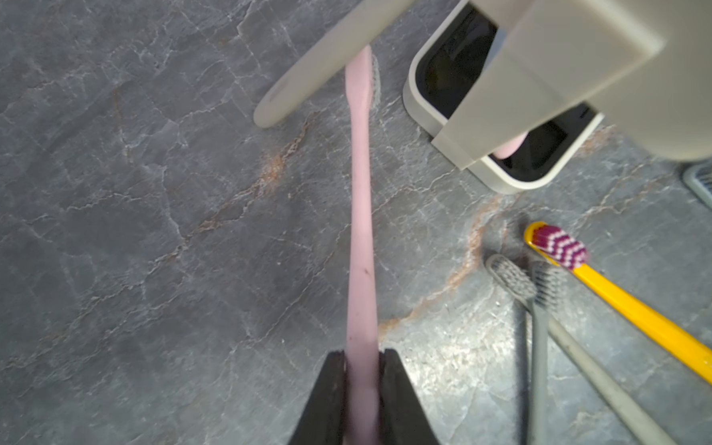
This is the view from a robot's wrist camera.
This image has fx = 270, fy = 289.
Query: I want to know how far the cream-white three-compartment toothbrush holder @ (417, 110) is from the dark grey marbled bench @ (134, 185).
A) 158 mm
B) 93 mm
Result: A
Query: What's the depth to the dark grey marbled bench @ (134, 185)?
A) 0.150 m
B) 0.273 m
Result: A
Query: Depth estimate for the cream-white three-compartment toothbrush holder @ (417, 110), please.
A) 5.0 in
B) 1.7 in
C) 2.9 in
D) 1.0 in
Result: A
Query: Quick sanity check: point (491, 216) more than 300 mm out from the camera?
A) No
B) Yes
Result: A
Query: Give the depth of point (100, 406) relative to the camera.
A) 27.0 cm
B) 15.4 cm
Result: B
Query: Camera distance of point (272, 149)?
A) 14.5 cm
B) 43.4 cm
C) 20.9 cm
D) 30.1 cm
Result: A
